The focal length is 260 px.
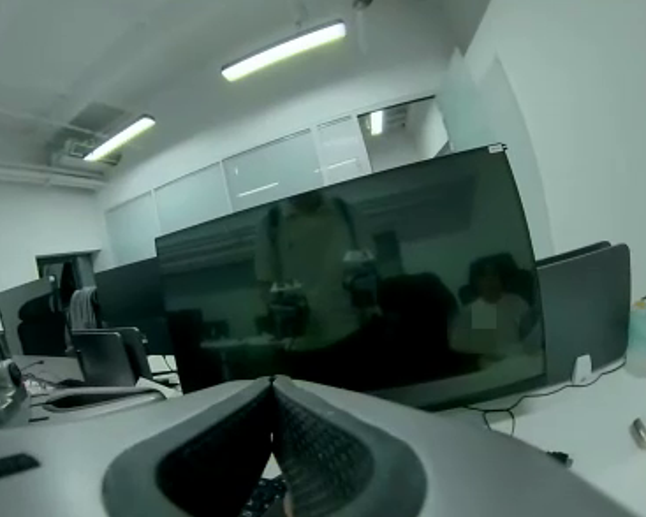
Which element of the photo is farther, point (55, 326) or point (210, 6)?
point (210, 6)

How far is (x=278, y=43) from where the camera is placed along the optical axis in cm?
193.0

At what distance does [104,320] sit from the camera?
0.93 metres

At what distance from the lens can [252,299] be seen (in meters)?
0.41

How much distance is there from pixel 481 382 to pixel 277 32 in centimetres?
361.2

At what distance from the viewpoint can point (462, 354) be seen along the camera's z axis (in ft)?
1.18

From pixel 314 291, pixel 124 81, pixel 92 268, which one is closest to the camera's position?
pixel 314 291

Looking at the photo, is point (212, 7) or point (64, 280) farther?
point (64, 280)

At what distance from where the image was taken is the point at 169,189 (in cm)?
317.0

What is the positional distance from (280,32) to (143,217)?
312.3 cm

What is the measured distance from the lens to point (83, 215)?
3.21 metres

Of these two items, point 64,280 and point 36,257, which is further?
point 64,280

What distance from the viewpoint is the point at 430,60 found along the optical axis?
98.76 inches

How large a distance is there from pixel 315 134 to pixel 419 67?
141.3cm

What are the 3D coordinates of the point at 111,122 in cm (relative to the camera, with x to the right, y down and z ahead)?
(-306.9, -205.5, 287.3)

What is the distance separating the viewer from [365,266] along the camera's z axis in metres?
0.38

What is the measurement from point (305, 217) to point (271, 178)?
277.3cm

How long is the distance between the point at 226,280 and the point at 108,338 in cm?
56.6

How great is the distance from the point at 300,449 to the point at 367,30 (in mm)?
3718

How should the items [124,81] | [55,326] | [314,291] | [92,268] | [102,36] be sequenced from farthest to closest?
[92,268]
[124,81]
[102,36]
[55,326]
[314,291]

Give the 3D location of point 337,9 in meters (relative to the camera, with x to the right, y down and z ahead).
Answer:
(0.277, -2.798, 2.339)

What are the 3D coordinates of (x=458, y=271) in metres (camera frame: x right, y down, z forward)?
(0.190, 0.019, 0.361)

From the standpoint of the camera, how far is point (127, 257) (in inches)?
134.67
